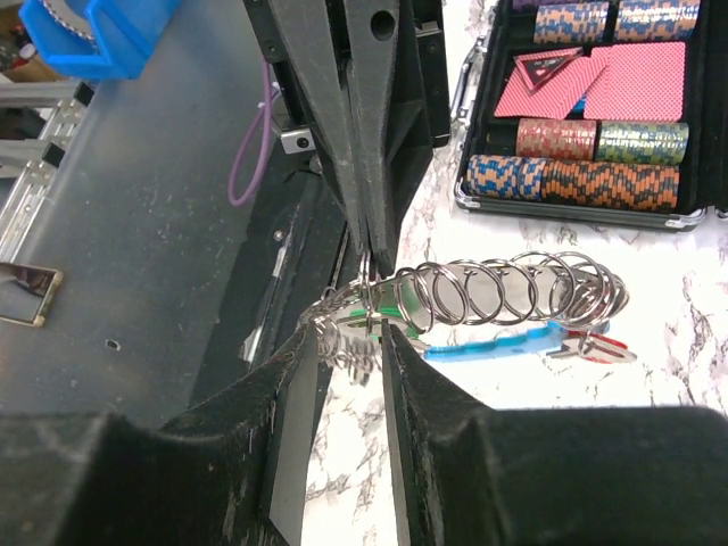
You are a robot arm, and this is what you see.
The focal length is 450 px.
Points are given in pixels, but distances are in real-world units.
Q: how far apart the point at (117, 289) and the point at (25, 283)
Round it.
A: 0.16 metres
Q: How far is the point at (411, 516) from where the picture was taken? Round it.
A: 0.07 metres.
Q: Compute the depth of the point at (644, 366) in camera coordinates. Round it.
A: Maybe 0.36 metres.
